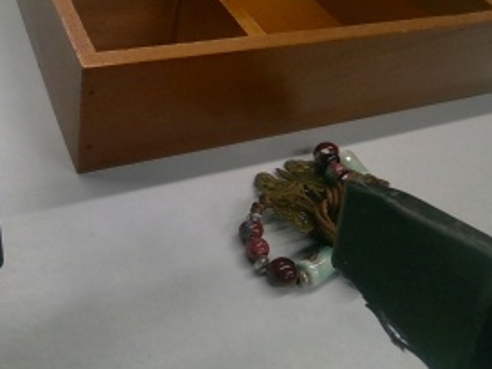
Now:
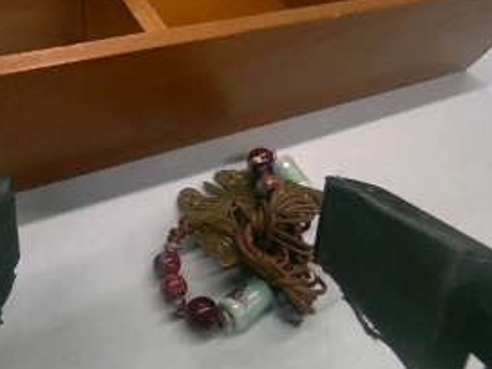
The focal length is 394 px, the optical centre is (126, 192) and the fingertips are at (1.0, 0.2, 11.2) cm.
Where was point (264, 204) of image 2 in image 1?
[337, 184]
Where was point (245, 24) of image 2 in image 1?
[328, 34]
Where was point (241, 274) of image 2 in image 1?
[315, 242]
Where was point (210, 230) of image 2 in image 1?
[287, 205]
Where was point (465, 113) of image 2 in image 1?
out of view
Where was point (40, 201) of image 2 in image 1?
[140, 174]
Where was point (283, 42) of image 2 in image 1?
[356, 51]
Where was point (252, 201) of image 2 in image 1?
[320, 185]
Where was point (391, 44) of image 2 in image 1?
[446, 59]
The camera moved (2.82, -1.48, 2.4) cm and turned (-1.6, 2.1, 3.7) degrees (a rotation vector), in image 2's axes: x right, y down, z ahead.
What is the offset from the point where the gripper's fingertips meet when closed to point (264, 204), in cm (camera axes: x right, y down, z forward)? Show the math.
In image 1: (337, 184)
Lens distortion: small
Corrected for the turn = (337, 184) rotated by (1.6, -2.1, -3.7) degrees = (318, 160)
Shift in x = 318 - 264 = 54 px
Pixels from centre = 318 - 126 = 192 px
Depth = (focal length * move right - pixels from centre * move ahead) / shift = (394 * 2.82 - 192 * 2.4) / 54 = (1111.08 - 460.8) / 54 = 650.28 / 54 = 12.0 cm
Right of the camera = (x - centre x) * depth / focal length = (264 - 126) * 12.0 / 394 = 4.2 cm
Down from the camera = (y - centre y) * depth / focal length = (204 - 192) * 12.0 / 394 = 0.4 cm
From the fingertips = (right, down, depth) - fingertips = (4.2, 0.4, 12.0) - (1.0, 0.2, 11.2) = (3.2, 0.2, 0.8) cm
If I closed now, would that point be between the fingertips? maybe
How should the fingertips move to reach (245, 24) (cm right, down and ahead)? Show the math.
In image 1: (328, 34)
Lens distortion: small
Corrected for the turn = (328, 34) rotated by (1.6, -2.1, -3.7) degrees = (302, 12)
Shift in x = 302 - 245 = 57 px
Pixels from centre = 302 - 126 = 176 px
Depth = (focal length * move right - pixels from centre * move ahead) / shift = (394 * 2.82 - 176 * 2.4) / 57 = (1111.08 - 422.4) / 57 = 688.68 / 57 = 12.1 cm
Right of the camera = (x - centre x) * depth / focal length = (245 - 126) * 12.1 / 394 = 3.7 cm
Down from the camera = (y - centre y) * depth / focal length = (24 - 192) * 12.1 / 394 = -5.2 cm
From the fingertips = (right, down, depth) - fingertips = (3.7, -5.2, 12.1) - (1.0, 0.2, 11.2) = (2.7, -5.4, 0.9) cm
If I closed now, would that point be between the fingertips? no
